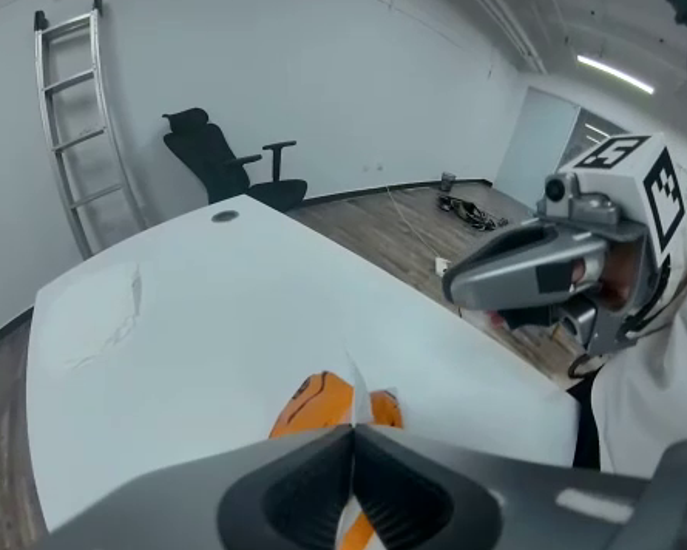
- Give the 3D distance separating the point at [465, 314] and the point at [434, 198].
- 2.01 m
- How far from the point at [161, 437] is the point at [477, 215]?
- 3.15 m
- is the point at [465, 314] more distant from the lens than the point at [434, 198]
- no
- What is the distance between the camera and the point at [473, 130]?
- 3.05 m
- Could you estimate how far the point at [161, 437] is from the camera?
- 0.16 m
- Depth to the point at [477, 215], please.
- 2.58 m
